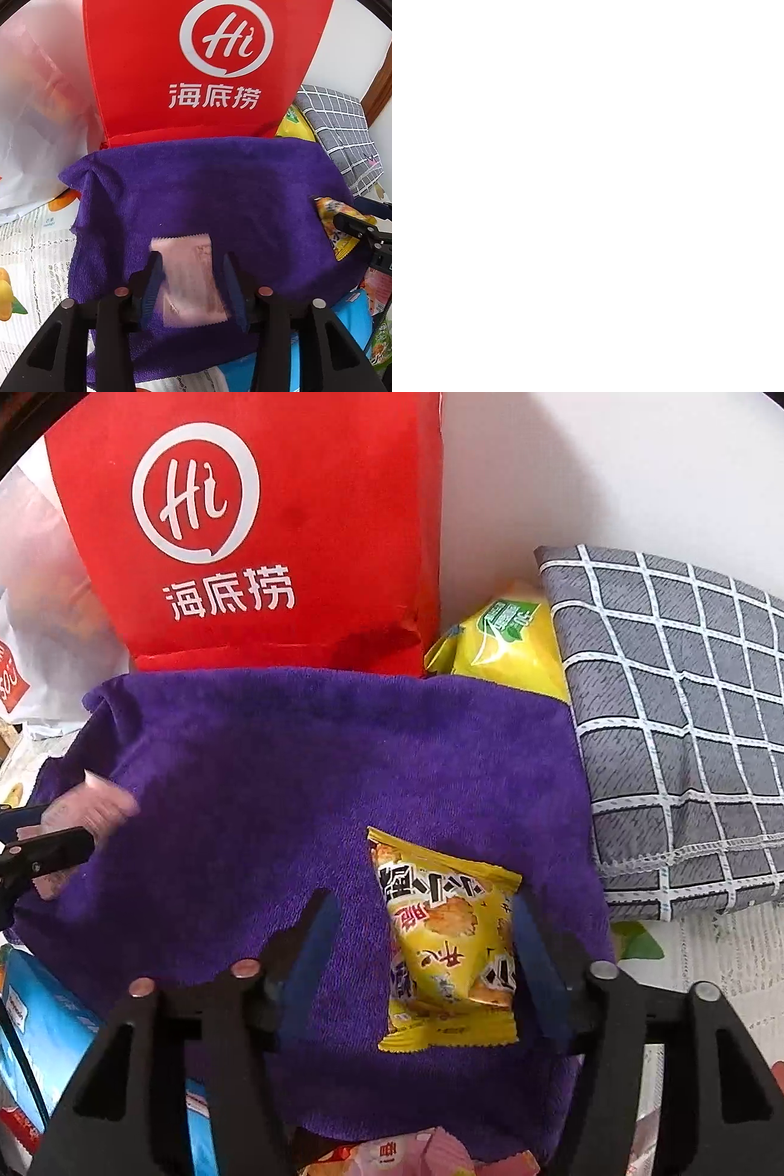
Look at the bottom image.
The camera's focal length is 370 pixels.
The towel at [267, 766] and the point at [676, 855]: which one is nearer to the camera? The point at [676, 855]
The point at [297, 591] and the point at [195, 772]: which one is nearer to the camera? The point at [297, 591]
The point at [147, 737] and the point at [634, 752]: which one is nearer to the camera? The point at [634, 752]
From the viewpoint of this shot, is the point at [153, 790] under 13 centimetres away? No
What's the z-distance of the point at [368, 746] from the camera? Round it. Roughly 21 centimetres
